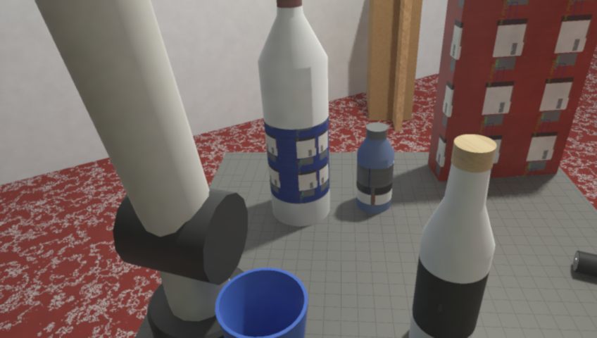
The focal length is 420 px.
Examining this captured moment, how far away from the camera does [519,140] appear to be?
2.161 feet

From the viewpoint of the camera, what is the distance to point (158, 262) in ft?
1.25

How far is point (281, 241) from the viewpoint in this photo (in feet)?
1.92

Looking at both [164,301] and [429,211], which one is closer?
[164,301]

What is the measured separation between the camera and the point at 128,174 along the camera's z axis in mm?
328

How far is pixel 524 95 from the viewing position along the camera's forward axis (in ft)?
2.04

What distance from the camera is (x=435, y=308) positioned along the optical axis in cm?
37.6

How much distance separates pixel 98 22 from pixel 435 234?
291 millimetres

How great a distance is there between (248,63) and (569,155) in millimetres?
2047

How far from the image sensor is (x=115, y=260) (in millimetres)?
1846

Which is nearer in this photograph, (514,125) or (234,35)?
(514,125)

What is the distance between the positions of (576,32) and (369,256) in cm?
41.8

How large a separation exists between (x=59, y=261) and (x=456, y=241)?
6.429ft

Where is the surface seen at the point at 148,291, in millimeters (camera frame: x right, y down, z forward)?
(-598, 488, 1683)

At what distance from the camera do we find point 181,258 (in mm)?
367

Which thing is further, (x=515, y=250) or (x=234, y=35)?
(x=234, y=35)

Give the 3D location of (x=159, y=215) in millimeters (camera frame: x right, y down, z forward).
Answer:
(-117, 39, 353)
